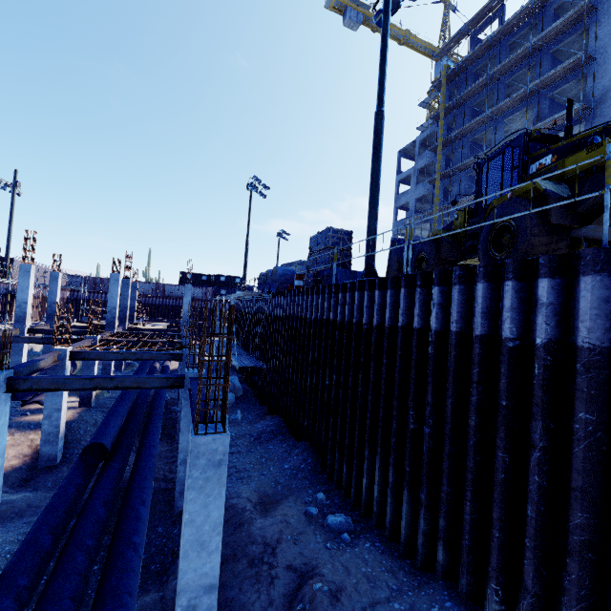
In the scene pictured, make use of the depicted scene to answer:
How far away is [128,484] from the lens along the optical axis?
8438 millimetres

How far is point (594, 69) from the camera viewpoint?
938 inches

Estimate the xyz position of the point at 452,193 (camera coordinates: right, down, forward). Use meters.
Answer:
(17.28, -13.23, 36.03)

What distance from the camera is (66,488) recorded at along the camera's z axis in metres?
7.85

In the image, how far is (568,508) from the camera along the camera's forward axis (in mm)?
3928

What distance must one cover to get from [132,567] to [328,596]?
3.69 metres

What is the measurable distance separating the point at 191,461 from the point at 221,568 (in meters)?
3.98

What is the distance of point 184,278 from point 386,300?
5618 centimetres

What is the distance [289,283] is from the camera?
18.5 meters

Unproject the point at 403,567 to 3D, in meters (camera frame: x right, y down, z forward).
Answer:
(1.96, 5.24, 6.11)

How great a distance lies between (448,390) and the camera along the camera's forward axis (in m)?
5.74

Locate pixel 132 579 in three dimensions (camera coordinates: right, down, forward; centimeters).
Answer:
(-312, 494, 550)

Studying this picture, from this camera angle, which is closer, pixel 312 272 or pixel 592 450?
pixel 592 450

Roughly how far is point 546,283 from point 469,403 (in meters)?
2.37

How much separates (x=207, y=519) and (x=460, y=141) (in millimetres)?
42666

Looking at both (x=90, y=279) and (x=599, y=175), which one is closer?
(x=599, y=175)

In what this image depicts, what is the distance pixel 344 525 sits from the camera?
741 cm

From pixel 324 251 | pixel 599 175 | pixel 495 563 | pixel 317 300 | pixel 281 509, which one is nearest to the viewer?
pixel 495 563

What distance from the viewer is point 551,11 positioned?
89.7 ft

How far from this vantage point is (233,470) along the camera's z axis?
35.1ft

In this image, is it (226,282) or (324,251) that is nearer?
(324,251)

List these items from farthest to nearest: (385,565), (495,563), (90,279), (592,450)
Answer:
1. (90,279)
2. (385,565)
3. (495,563)
4. (592,450)

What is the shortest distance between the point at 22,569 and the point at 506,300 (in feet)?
31.4
